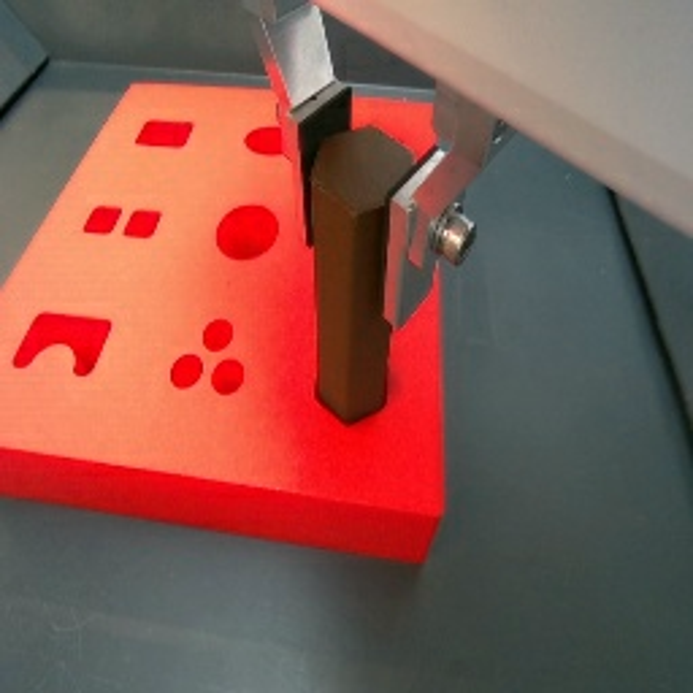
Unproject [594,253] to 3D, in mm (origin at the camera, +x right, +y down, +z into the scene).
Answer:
(189, -52, 309)

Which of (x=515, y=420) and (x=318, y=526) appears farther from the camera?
(x=515, y=420)

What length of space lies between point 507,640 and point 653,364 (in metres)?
0.169

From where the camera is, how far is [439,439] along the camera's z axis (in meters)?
0.184

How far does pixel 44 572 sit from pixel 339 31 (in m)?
0.383

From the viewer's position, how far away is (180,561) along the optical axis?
0.206 metres

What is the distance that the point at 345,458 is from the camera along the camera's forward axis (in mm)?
179

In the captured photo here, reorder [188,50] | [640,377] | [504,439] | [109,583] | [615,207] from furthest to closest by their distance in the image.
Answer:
[188,50] → [615,207] → [640,377] → [504,439] → [109,583]

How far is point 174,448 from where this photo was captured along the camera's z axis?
180 millimetres

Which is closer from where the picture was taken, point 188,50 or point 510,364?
point 510,364

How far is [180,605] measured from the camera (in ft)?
0.647

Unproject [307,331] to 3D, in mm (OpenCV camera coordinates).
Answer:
(-16, -5, 210)

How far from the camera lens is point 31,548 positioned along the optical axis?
209mm

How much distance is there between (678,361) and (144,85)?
0.387 m

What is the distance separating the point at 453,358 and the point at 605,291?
0.122 m

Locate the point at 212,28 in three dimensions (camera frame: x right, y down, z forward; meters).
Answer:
(-0.122, -0.230, 0.403)

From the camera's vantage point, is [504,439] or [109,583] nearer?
[109,583]

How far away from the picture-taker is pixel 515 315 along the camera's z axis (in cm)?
28.1

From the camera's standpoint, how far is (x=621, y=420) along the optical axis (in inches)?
9.63

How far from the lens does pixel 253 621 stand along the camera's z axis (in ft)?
0.637

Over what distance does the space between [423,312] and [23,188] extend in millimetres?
336

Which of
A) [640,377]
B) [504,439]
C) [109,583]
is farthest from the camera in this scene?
[640,377]

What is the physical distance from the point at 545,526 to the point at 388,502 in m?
0.100
